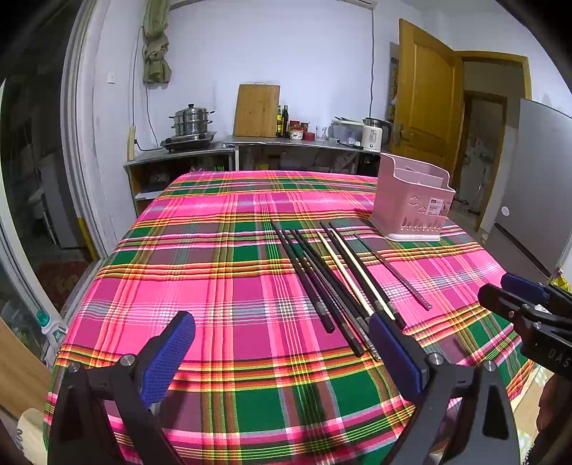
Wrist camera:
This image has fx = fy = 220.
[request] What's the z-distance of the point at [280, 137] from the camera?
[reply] Around 1.512 m.
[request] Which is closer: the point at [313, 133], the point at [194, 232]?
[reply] the point at [194, 232]
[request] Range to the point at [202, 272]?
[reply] Estimated at 0.268 m.
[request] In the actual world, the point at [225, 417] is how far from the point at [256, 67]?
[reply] 1.890 m or so.
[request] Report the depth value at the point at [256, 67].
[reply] About 1.239 m from the camera.
